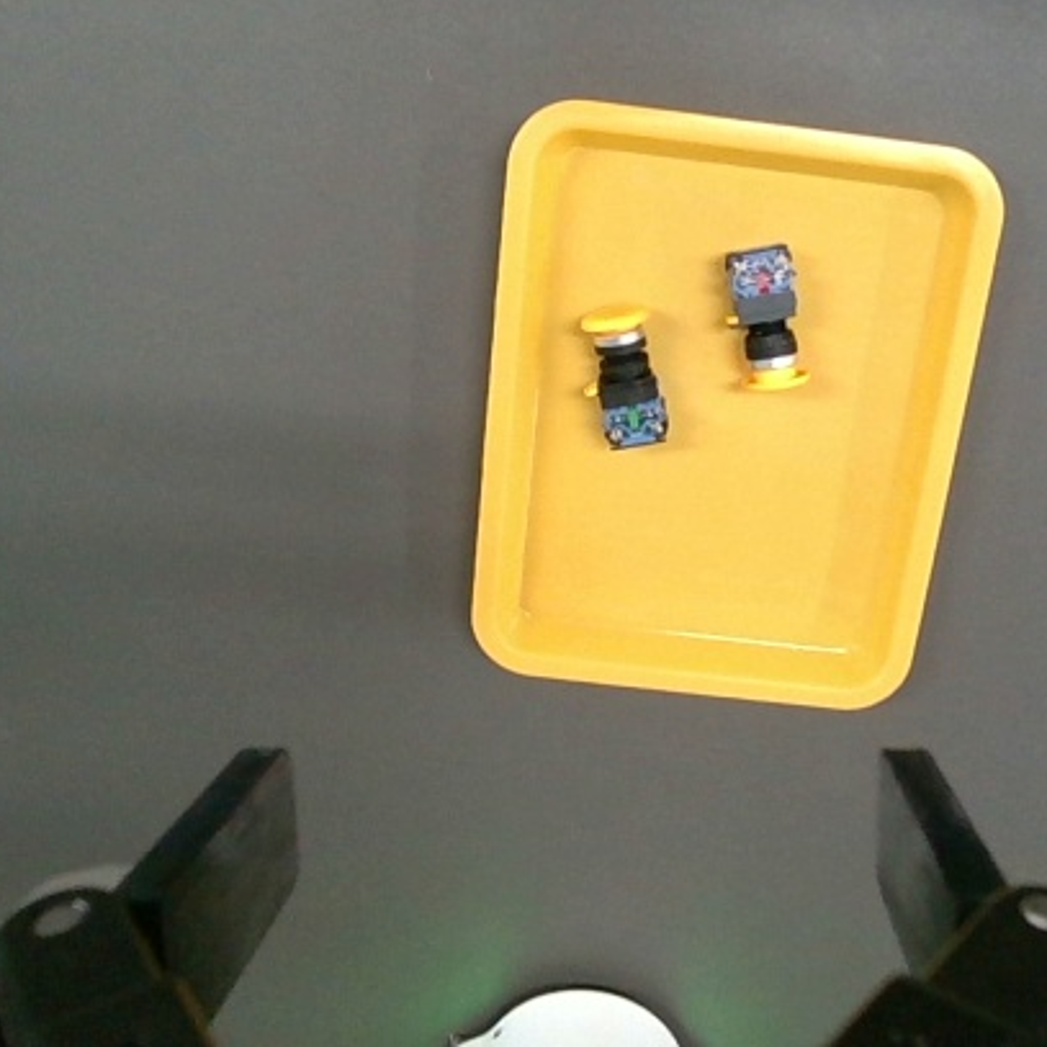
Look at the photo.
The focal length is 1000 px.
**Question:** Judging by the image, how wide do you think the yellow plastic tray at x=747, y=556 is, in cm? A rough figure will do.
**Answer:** 26 cm.

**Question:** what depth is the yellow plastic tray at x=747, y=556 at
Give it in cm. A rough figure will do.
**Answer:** 61 cm.

